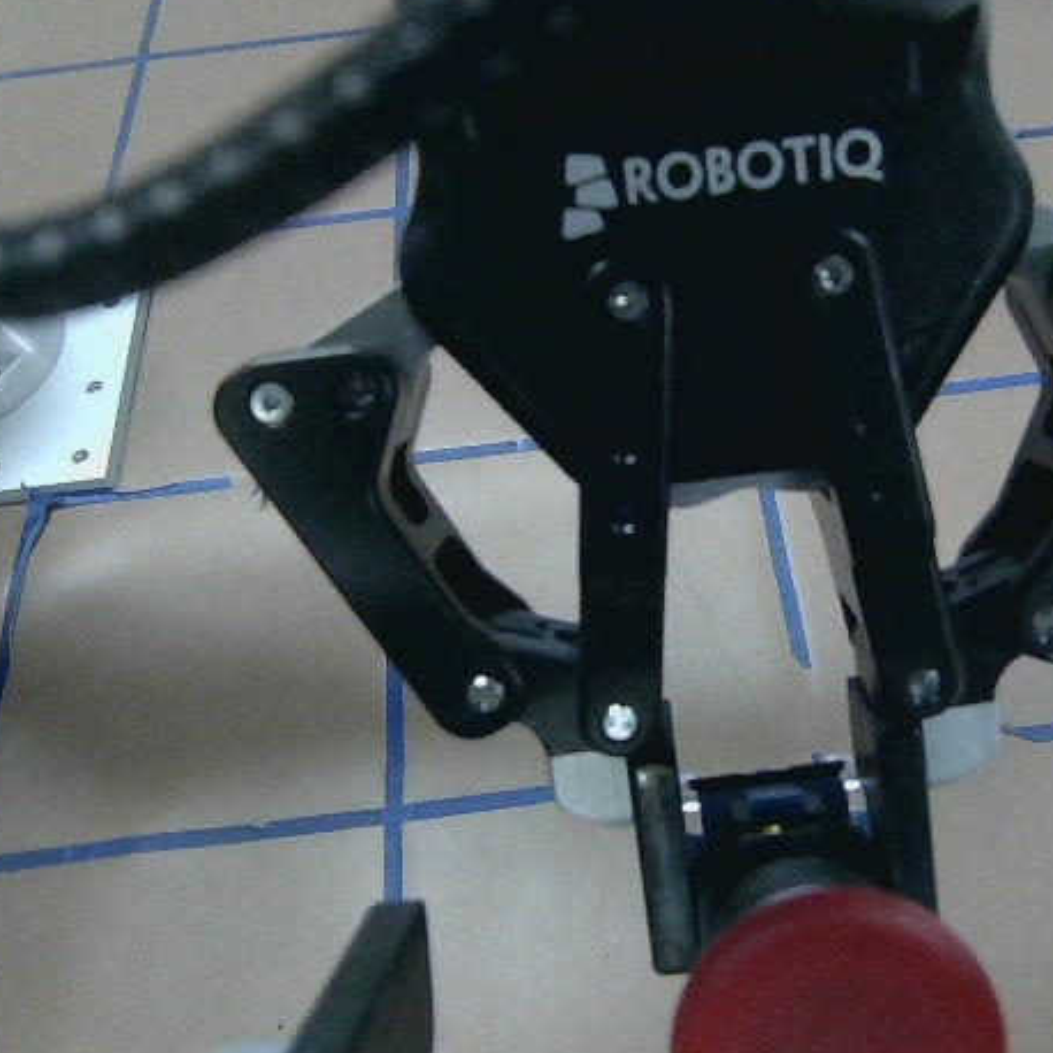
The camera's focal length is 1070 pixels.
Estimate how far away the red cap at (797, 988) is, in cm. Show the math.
Physical size ≈ 3.5 cm
Endpoints: (686, 988), (992, 988)
Apparent size = 992 − 686 = 306 px
Depth = focal length × physical size / apparent size = 1070 × 3.5 / 306 = 12.2 cm
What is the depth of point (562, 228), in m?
0.138
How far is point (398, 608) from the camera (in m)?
0.156
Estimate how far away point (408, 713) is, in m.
0.619
